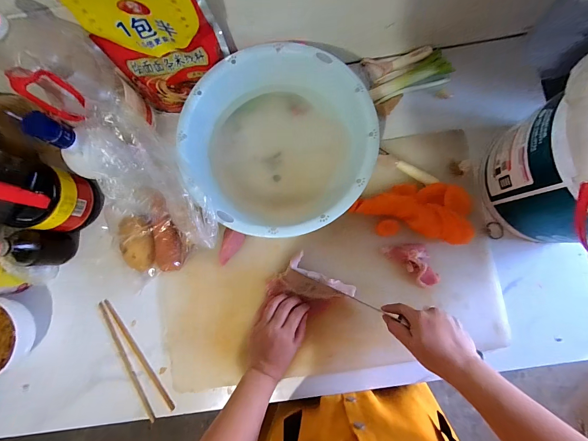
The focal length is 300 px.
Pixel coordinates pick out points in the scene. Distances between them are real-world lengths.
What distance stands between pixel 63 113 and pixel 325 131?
16.68 inches

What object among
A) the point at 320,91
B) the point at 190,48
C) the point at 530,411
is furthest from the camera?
the point at 320,91

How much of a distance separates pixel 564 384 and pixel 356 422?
124.5cm

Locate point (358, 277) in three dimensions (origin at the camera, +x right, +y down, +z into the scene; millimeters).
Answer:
(118, 105, 544)

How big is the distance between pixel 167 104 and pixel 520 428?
2.305 ft

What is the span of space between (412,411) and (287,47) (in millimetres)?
623

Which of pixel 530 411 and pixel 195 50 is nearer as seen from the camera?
pixel 530 411

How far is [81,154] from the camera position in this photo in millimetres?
439

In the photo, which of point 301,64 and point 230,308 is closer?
point 301,64

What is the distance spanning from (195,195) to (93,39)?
274 mm

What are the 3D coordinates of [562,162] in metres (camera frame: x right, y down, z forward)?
(0.329, -0.071, 0.361)

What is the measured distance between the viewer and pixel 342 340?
1.774ft

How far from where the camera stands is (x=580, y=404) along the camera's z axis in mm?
1119

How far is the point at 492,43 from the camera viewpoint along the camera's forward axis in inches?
25.27

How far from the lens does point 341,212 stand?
448 mm

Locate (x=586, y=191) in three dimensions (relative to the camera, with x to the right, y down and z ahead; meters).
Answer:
(0.332, -0.033, 0.335)

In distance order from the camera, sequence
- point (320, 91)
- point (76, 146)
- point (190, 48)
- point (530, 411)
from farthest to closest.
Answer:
point (320, 91) > point (190, 48) > point (76, 146) > point (530, 411)

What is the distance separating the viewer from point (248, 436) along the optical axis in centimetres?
38.8

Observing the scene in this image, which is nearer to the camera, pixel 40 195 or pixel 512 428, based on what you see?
pixel 512 428

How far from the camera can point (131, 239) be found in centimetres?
52.2

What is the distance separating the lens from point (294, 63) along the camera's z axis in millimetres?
505

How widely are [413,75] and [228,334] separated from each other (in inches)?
24.31

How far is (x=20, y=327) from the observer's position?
1.729 feet
